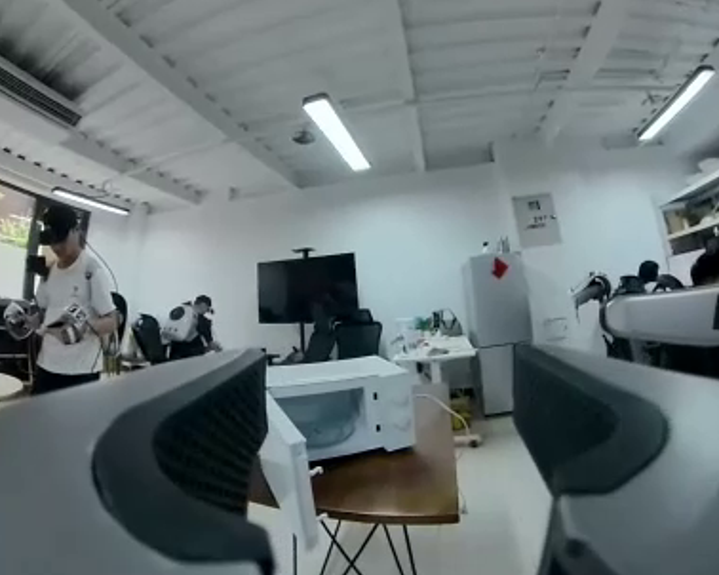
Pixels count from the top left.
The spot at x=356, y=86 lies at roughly 2.097 m from the camera.
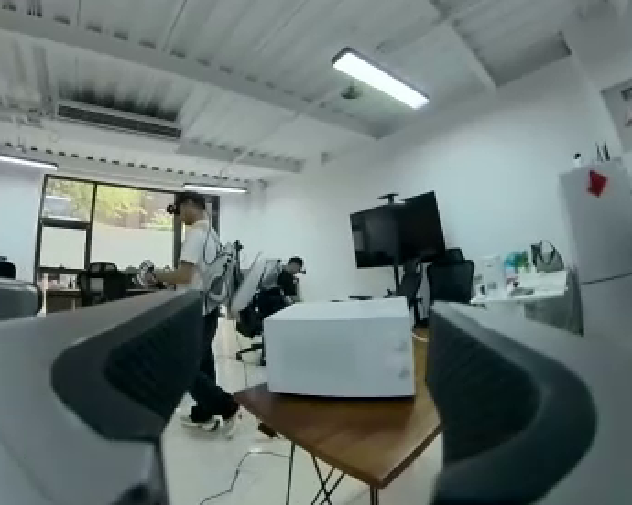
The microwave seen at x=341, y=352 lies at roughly 0.749 m from the camera.
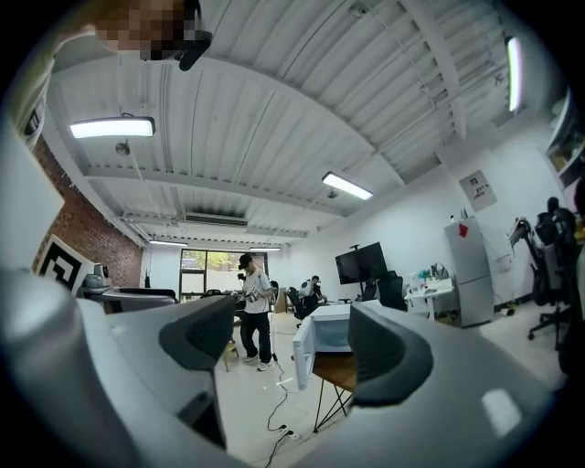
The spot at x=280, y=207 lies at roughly 3.522 m from the camera.
